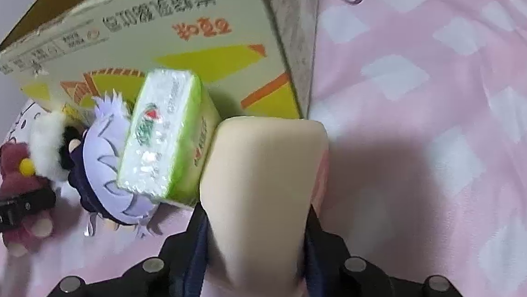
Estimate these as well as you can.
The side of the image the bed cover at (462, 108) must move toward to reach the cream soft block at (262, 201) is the left.
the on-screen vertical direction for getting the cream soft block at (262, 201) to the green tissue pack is up
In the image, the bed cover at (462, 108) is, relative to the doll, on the right.
